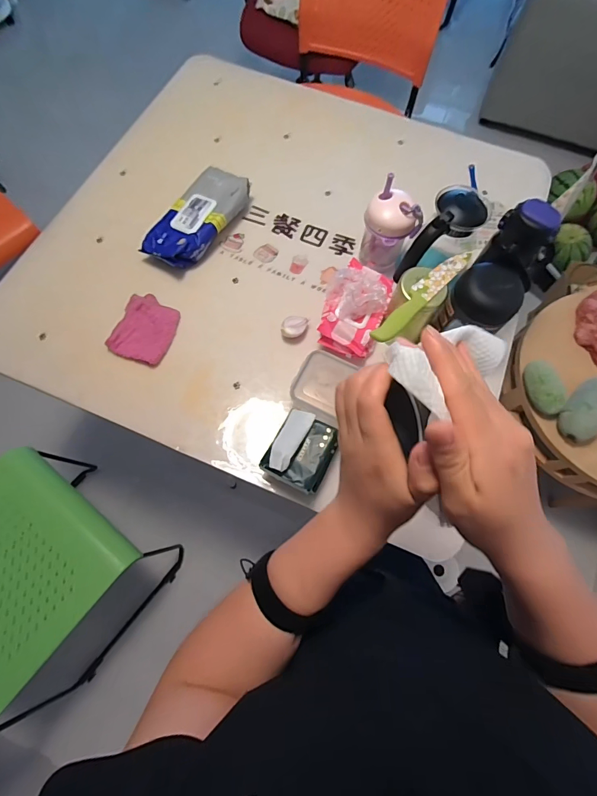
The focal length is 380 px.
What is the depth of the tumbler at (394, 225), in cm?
74.8
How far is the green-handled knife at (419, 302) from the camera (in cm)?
63.3
